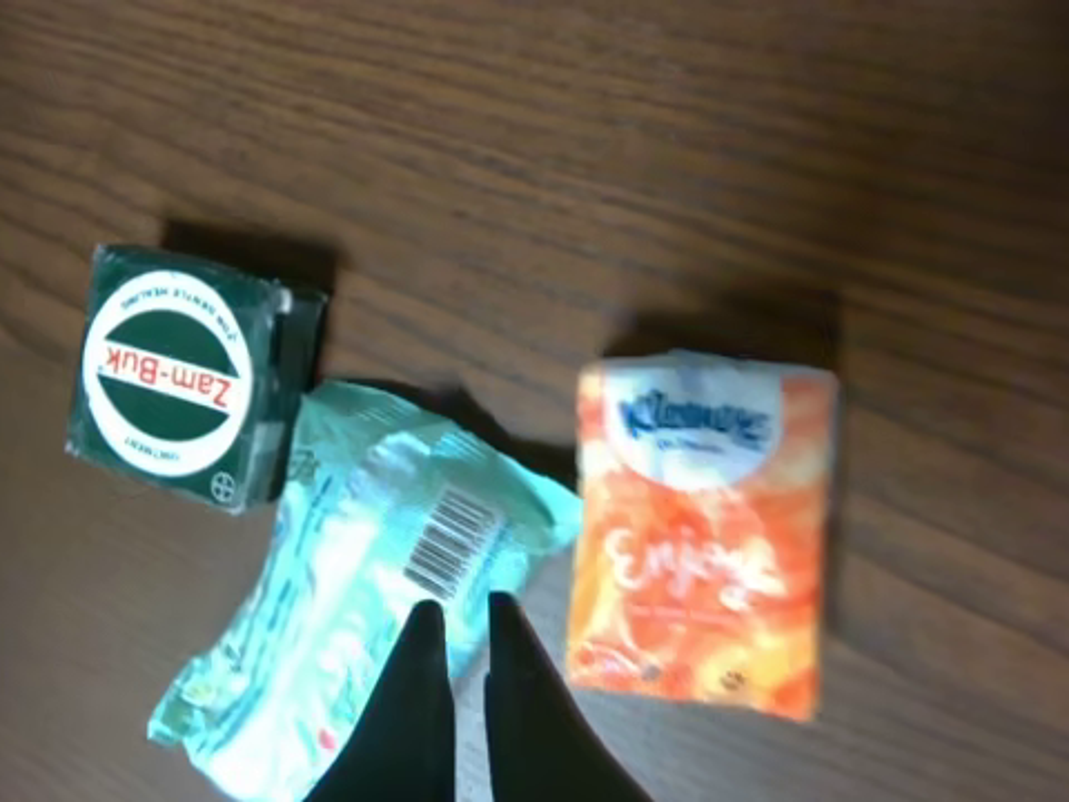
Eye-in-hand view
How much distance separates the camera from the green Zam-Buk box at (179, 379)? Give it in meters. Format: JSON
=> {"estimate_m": 0.194}
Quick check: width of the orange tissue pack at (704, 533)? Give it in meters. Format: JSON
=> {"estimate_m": 0.047}
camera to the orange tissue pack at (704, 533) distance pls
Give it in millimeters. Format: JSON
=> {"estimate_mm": 149}
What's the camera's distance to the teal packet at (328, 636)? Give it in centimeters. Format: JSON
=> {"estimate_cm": 17.5}
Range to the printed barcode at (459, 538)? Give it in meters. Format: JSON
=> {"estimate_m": 0.170}
